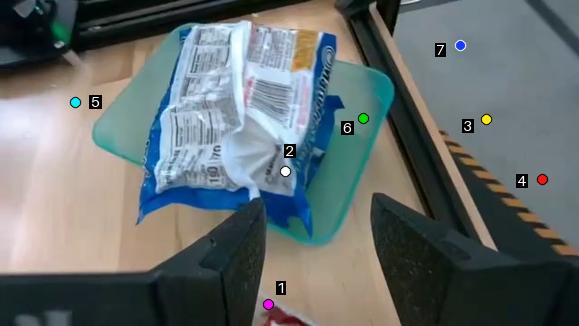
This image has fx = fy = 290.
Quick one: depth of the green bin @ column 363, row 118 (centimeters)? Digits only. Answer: 25.7
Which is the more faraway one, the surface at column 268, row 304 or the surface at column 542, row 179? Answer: surface at column 542, row 179
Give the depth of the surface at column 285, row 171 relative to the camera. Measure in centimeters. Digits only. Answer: 15.9
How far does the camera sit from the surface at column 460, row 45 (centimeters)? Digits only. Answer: 131.4
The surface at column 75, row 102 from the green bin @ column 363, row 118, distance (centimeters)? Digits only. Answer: 30.9
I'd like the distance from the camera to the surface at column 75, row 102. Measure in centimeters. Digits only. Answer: 32.0
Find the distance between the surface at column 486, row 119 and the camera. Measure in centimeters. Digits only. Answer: 113.5
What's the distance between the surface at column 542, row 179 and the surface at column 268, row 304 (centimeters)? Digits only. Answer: 120.6
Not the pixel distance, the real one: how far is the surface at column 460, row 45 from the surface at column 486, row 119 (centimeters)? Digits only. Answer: 40.1
